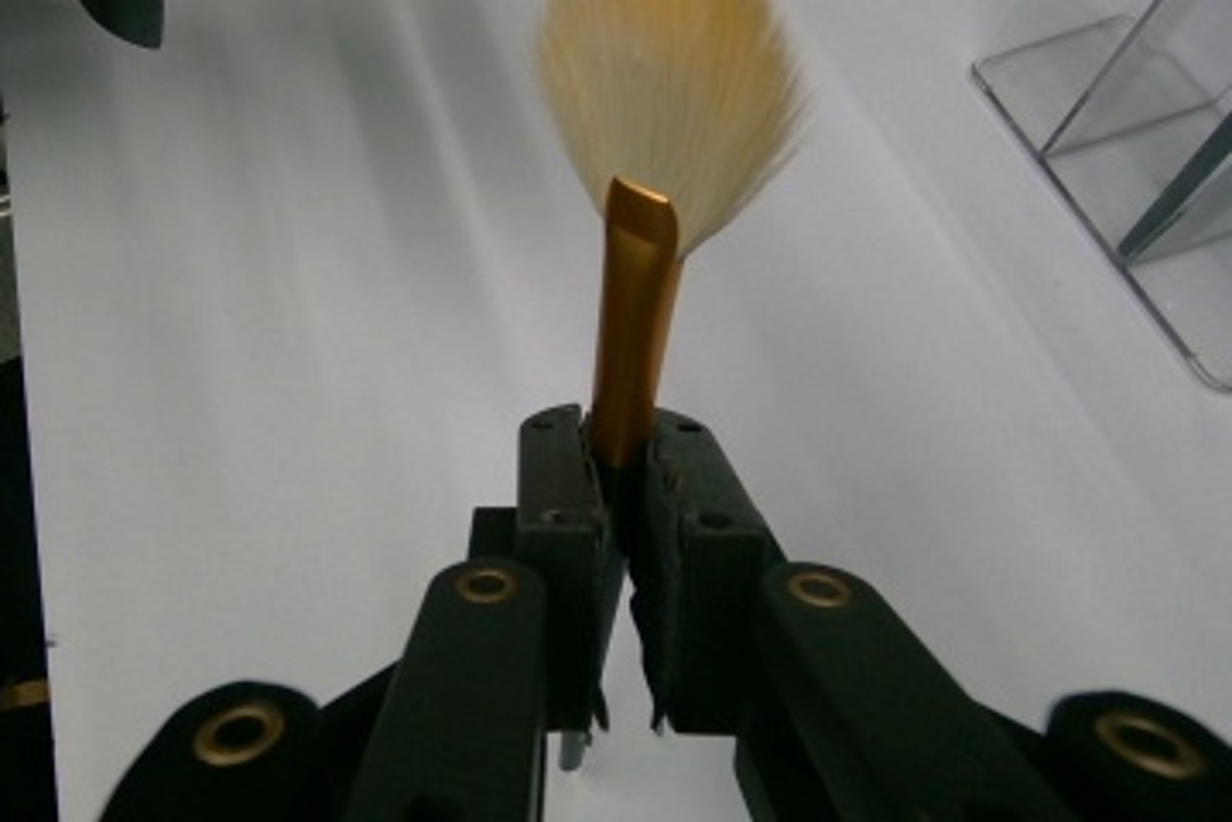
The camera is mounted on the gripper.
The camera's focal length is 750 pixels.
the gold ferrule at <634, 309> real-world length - 3.5 centimetres.
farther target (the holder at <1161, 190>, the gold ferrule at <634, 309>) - The holder.
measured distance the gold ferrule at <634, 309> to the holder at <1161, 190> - 19.3 centimetres.
